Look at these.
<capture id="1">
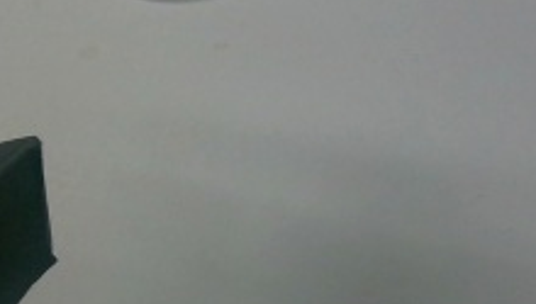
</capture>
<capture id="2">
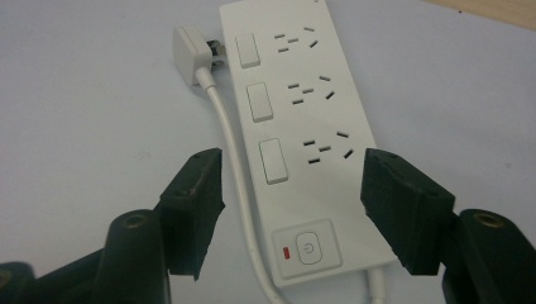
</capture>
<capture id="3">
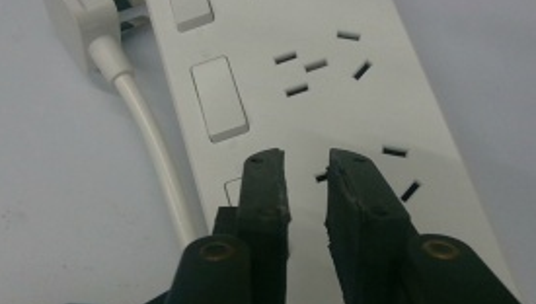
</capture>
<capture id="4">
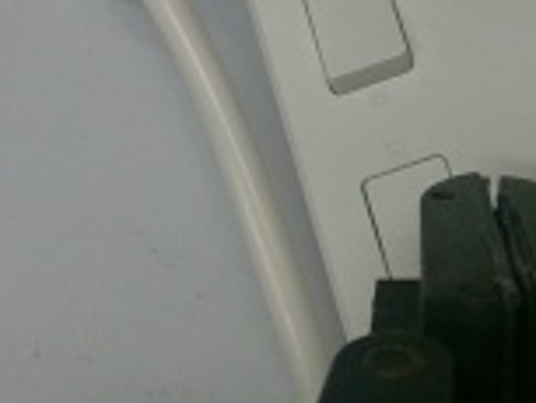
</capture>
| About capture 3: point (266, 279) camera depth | 78 millimeters |
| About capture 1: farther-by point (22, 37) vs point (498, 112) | 34 millimeters |
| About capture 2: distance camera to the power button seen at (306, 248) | 164 millimeters |
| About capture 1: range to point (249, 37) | 224 millimeters |
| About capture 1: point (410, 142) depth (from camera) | 196 millimeters |
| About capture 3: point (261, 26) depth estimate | 152 millimeters |
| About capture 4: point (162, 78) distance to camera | 159 millimeters |
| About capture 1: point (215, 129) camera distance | 204 millimeters |
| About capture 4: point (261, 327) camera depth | 145 millimeters |
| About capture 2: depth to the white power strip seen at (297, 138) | 185 millimeters |
